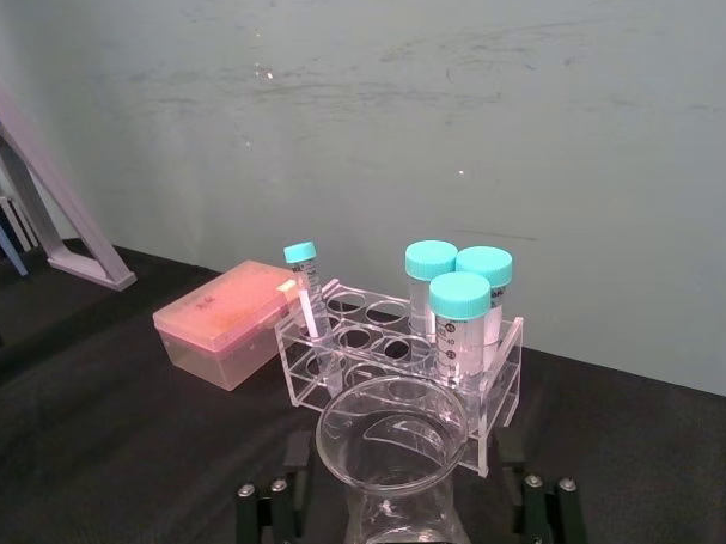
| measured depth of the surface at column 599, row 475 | 28.8 cm |
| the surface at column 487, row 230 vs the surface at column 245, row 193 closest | the surface at column 487, row 230 |
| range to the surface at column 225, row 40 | 76.5 cm |
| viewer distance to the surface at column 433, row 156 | 66.3 cm |
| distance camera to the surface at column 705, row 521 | 25.9 cm |
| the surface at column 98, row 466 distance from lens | 33.3 cm |
